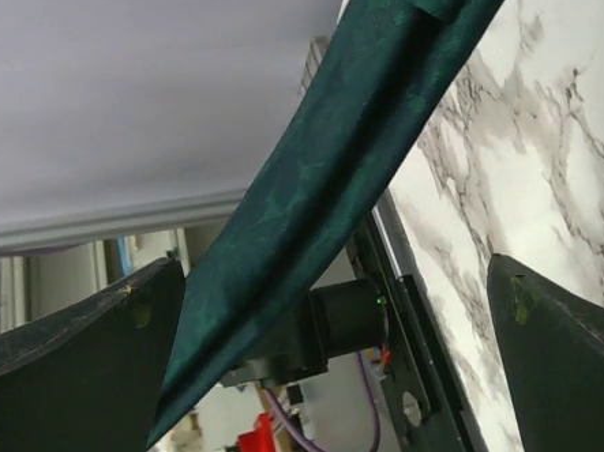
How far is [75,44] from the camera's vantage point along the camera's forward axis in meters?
0.502

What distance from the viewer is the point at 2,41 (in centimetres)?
48.1

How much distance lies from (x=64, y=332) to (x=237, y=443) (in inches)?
45.29

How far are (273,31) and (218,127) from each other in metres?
0.162

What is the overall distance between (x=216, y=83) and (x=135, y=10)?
130mm

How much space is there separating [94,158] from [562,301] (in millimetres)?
638

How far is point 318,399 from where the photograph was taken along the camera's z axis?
0.812m

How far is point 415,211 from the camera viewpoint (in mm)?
410

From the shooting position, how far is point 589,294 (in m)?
0.244

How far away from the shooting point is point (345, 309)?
45.7 centimetres

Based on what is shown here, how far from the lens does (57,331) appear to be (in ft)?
0.318

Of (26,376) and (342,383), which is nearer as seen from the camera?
(26,376)

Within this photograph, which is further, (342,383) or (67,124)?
(342,383)

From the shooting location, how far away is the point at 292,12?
52.8cm

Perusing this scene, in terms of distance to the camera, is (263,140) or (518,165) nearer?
(518,165)

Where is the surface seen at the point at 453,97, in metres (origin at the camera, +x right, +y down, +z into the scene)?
(0.097, -0.082, 0.330)

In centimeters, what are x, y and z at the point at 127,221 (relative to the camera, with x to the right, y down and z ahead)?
(-23.7, -0.8, 75.9)
